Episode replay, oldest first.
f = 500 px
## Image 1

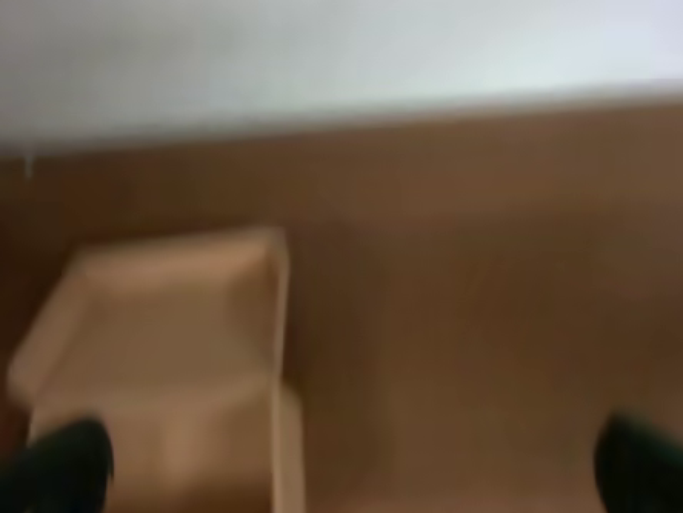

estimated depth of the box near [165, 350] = 17.5 inches
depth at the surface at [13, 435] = 19.3 inches
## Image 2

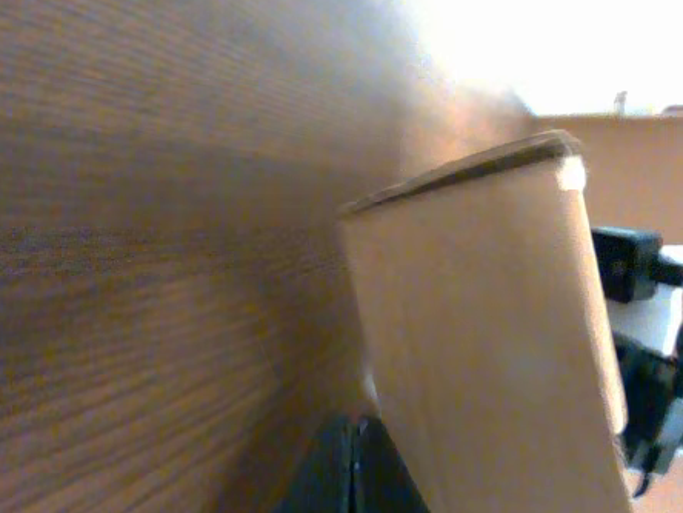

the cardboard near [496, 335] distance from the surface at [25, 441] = 4.3 inches
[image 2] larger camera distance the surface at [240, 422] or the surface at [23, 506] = the surface at [240, 422]
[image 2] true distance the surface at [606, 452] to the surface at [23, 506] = 5.1 inches
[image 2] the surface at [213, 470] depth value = 6.6 inches
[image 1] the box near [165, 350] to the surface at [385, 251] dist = 9.2 inches
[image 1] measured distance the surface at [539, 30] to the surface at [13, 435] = 26.0 inches
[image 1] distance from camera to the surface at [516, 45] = 20.5 inches
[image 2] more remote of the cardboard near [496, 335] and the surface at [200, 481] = the surface at [200, 481]
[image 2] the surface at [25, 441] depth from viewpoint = 4.4 inches
